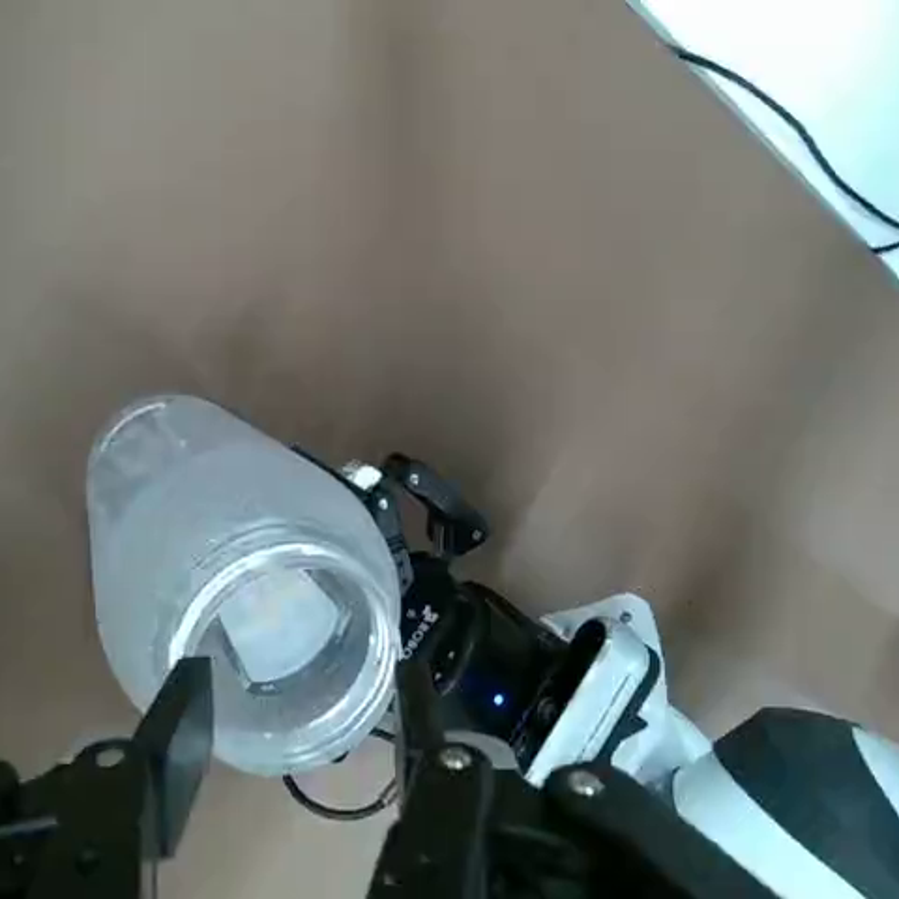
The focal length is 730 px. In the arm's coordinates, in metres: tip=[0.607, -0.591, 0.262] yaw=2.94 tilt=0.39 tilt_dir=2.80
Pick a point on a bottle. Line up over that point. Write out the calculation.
Bottle: at (238, 557)
Where the gripper would land: (251, 615)
Offset right in the image ≈ -0.005 m
Offset up in the image ≈ 0.019 m
Image right, in the arm's axes = (cos(yaw), sin(yaw)) = (cos(2.94), sin(2.94)) = (-0.980, 0.200)
Image up, in the arm's axes = (-sin(yaw), cos(yaw)) = (-0.200, -0.980)
Move = offset right · image right + offset up · image up = -0.005 · (-0.980, 0.200) + 0.019 · (-0.200, -0.980) = (0.001, -0.020) m
Target = tip + move = (0.607, -0.591) + (0.001, -0.020) = (0.608, -0.611) m
Distance to move = √(0.001² + (-0.020)²) = 0.02002 m
Lined up to begin with (within 0.02 m)? 0.02002 ≥ 0.02, so no
